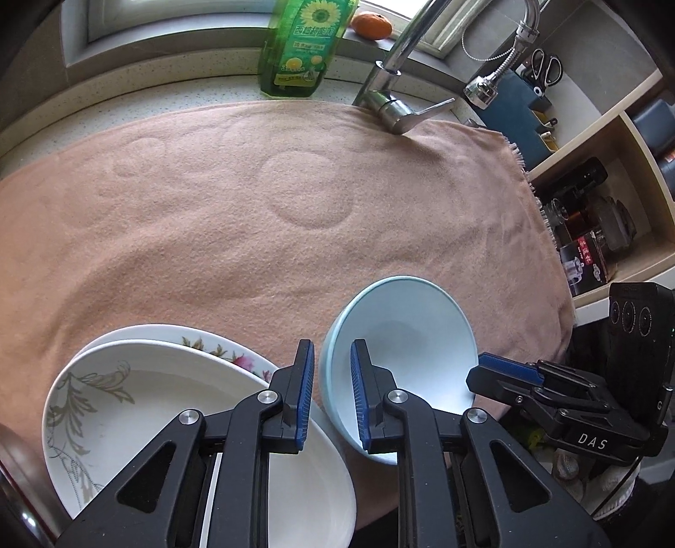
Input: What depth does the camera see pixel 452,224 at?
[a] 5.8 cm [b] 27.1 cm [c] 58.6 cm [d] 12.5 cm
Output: b
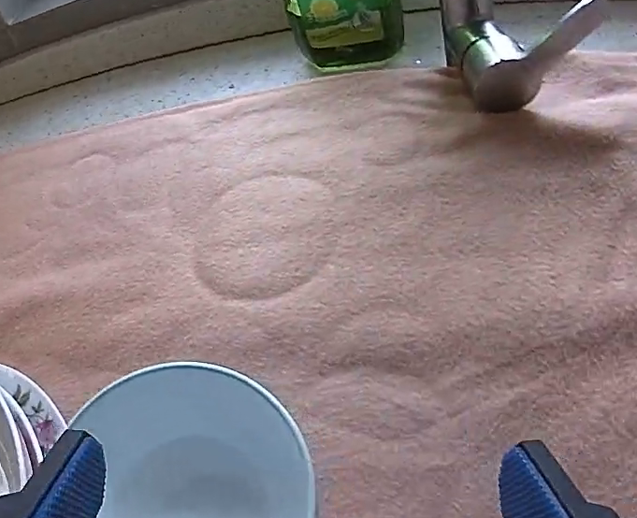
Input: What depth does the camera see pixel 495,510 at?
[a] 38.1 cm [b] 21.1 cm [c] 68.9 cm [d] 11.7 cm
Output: b
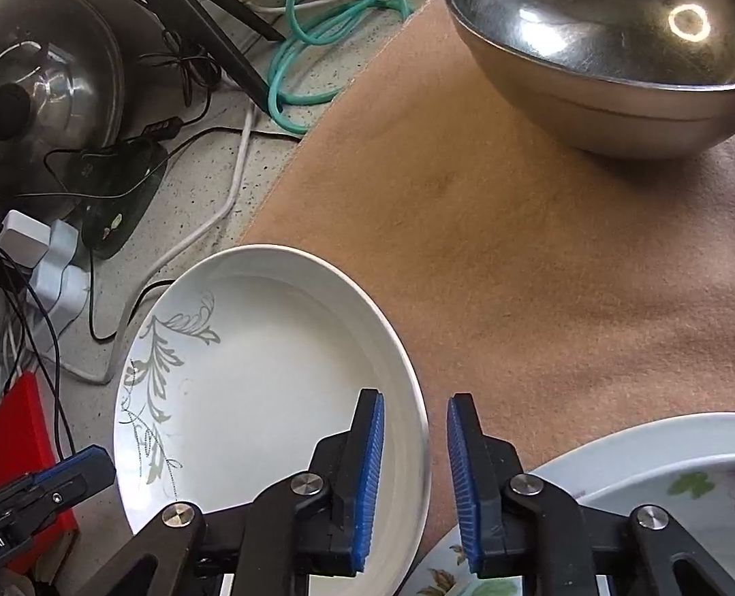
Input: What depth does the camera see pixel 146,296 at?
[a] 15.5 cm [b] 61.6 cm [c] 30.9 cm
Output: c
